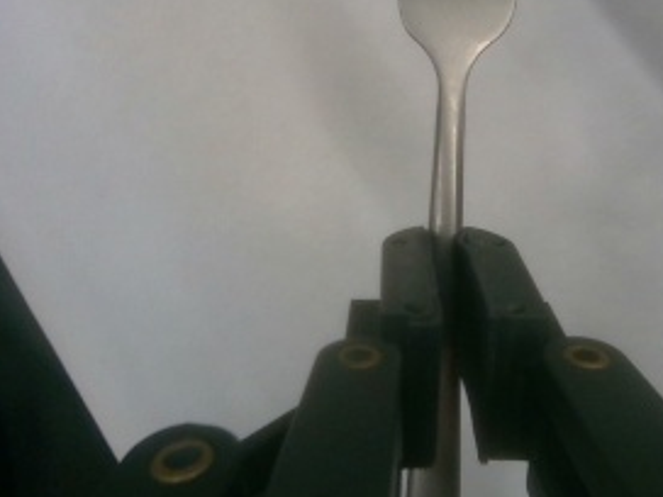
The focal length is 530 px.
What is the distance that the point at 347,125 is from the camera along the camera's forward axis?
18.1 cm

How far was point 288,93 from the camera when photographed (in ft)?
0.612

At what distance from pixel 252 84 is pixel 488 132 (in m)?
0.084

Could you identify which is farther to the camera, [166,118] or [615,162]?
[166,118]

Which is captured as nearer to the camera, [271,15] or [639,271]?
[639,271]

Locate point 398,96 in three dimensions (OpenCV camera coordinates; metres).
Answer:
(0.023, -0.052, 0.178)

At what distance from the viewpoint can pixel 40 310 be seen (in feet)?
0.645

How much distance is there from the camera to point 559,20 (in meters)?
0.169

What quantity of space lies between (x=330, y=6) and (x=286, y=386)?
13.2 centimetres

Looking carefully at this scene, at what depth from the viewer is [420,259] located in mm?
83

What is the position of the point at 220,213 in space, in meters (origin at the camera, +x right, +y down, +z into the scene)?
(-0.037, -0.012, 0.187)

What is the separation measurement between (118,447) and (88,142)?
10.6 cm

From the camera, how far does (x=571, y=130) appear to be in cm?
16.5

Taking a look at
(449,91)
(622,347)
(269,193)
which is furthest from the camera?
(269,193)

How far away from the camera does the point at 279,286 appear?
180 mm

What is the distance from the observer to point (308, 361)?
175 millimetres

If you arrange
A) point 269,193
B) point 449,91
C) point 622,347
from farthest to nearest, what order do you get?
point 269,193
point 622,347
point 449,91

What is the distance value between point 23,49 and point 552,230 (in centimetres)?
20.3

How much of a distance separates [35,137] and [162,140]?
1.93 inches

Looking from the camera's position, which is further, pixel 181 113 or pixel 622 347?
pixel 181 113

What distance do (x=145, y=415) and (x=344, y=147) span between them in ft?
0.364

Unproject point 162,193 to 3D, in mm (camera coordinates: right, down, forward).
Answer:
(-58, -19, 192)

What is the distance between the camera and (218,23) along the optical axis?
196 millimetres
